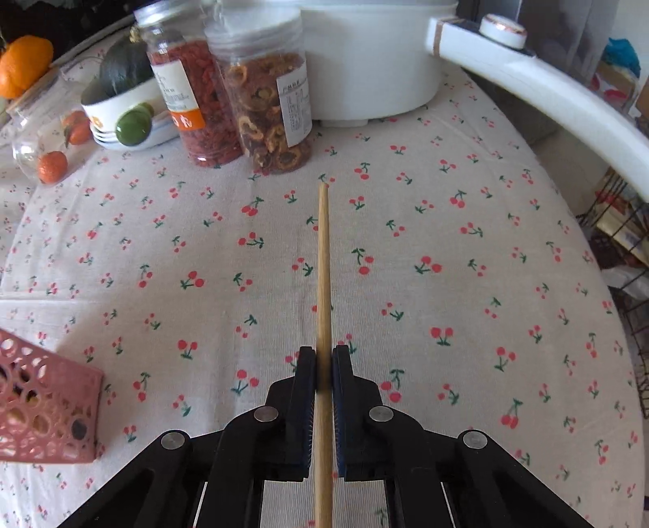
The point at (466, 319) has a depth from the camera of 17cm.
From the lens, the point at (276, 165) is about 22cm away.
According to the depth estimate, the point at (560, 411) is 13cm from the camera.
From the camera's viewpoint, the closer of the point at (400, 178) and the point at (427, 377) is the point at (427, 377).
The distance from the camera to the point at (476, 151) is 23cm.
